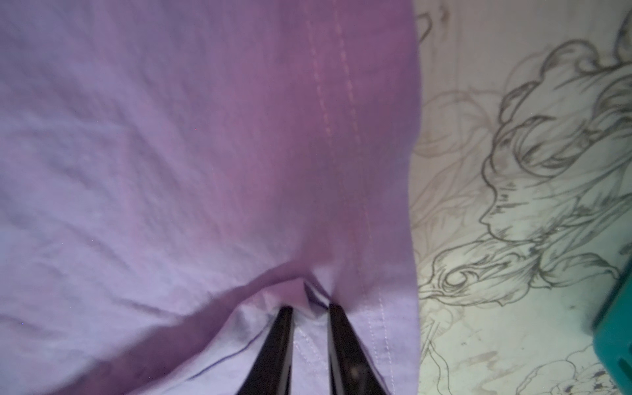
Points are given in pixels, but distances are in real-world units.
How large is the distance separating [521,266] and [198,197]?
131 millimetres

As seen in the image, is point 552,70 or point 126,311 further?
point 126,311

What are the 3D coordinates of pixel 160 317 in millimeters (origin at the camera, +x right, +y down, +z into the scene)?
(-61, 47, 90)

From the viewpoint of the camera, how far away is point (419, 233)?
0.084 metres

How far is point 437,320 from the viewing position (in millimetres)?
107

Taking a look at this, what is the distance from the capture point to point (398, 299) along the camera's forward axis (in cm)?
9.7

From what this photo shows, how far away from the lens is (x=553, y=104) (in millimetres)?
66

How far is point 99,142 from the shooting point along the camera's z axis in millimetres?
61

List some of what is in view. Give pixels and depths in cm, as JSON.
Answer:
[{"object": "lavender shirt", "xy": [171, 137], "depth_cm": 6.3}]

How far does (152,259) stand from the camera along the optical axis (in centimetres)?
7.7

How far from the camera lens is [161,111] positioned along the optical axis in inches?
2.37

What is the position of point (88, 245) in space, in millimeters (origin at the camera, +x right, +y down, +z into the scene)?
(-74, 16, 73)

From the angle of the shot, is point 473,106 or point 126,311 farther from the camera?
point 126,311

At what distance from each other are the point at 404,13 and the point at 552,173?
7.3 centimetres

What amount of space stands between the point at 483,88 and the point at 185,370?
154 millimetres

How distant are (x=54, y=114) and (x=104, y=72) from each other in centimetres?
1.8

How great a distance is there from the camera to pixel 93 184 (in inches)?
2.58

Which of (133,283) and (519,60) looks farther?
(133,283)
